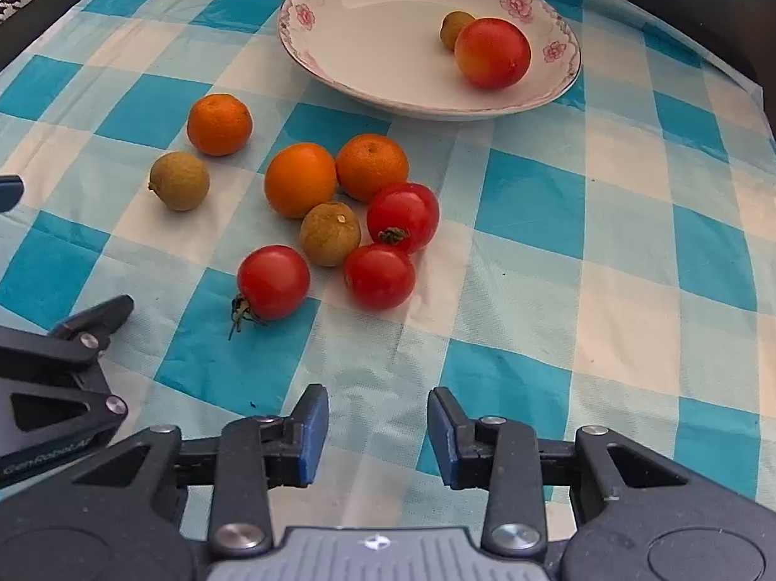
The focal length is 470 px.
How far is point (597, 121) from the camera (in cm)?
26.1
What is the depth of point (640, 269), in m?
0.213
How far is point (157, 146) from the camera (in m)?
0.234
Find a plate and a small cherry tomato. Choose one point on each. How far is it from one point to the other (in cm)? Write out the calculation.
Plate: at (363, 22), depth ≈ 28.1 cm
Small cherry tomato: at (272, 278), depth ≈ 18.1 cm
Difference in the image plane ≈ 17.9 cm
Depth difference = 28.1 - 18.1 = 10.0 cm
Total distance = √(difference in the image plane² + depth difference²) = √(17.9² + 10.0²) = 20.5 cm
